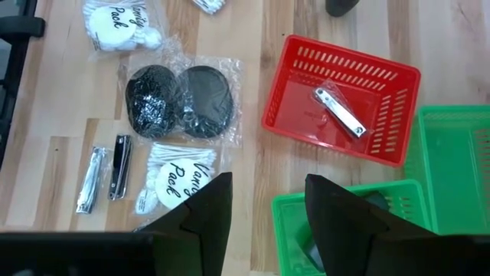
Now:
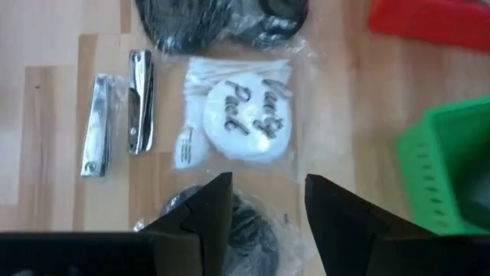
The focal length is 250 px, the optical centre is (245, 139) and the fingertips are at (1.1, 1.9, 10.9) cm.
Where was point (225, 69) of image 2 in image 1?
[174, 152]
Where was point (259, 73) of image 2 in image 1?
[193, 159]
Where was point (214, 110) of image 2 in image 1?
[162, 179]
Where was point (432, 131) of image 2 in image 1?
[275, 210]
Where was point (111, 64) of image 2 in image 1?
[105, 139]
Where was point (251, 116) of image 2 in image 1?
[183, 186]
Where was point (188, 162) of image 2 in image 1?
[143, 210]
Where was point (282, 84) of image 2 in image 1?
[206, 167]
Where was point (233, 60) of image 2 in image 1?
[180, 146]
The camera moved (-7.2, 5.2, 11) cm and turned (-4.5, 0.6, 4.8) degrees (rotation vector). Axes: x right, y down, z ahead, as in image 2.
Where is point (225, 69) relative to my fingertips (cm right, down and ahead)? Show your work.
Same point in image 1: (174, 152)
Lens distortion: small
Corrected for the turn = (174, 152) rotated by (4.5, -0.6, -4.8) degrees = (172, 138)
Parallax in y = 138 - 69 = 69 px
Pixels from centre = 138 - 139 = -1 px
Depth = (focal length · move down - pixels from centre · move ahead) / parallax = (250 · 5.2 - (-1) · 11) / 69 = (1300 - (-11)) / 69 = 1311 / 69 = 19.0 cm
Right of the camera = (x - centre x) · depth / focal length = (225 - 245) · 19.0 / 250 = -1.5 cm
Down from the camera = (y - centre y) · depth / focal length = (69 - 139) · 19.0 / 250 = -5.3 cm
From the fingertips = (right, down, depth) - fingertips = (-1.5, -5.3, 19.0) - (1.1, 1.9, 10.9) = (-2.6, -7.2, 8.1) cm
Is that point where the fingertips would close? no
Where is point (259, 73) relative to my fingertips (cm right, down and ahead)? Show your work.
Same point in image 1: (193, 159)
Lens distortion: small
Corrected for the turn = (193, 159) rotated by (4.5, -0.6, -4.8) degrees = (192, 144)
Parallax in y = 144 - 73 = 71 px
Pixels from centre = 144 - 139 = 5 px
Depth = (focal length · move down - pixels from centre · move ahead) / parallax = (250 · 5.2 - 5 · 11) / 71 = (1300 - 55) / 71 = 1245 / 71 = 17.5 cm
Right of the camera = (x - centre x) · depth / focal length = (259 - 245) · 17.5 / 250 = 1.0 cm
Down from the camera = (y - centre y) · depth / focal length = (73 - 139) · 17.5 / 250 = -4.6 cm
From the fingertips = (right, down, depth) - fingertips = (1.0, -4.6, 17.5) - (1.1, 1.9, 10.9) = (-0.1, -6.5, 6.6) cm
Is that point where the fingertips would close? no
